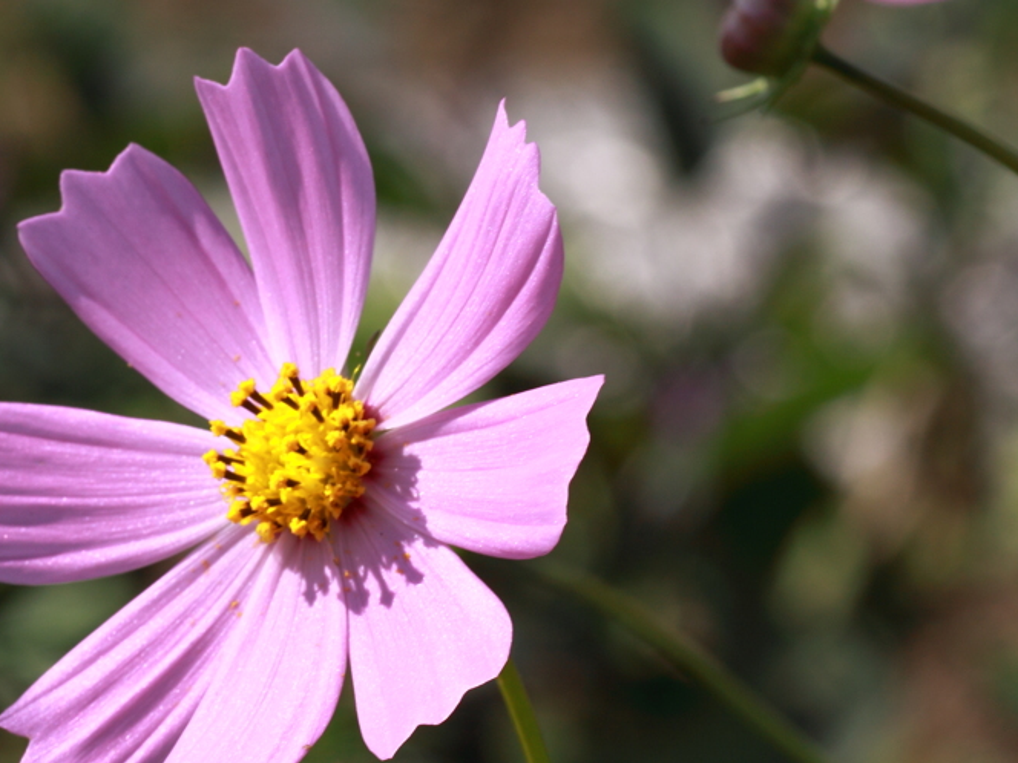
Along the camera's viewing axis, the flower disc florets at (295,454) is 18.7 centimeters out.
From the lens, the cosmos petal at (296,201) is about 18.3 centimeters away.
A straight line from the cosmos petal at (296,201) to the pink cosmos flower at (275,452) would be 2.5 centimeters long.
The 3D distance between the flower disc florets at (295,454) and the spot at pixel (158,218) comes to 2.7 centimeters.
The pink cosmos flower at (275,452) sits 18.8 centimeters from the camera.
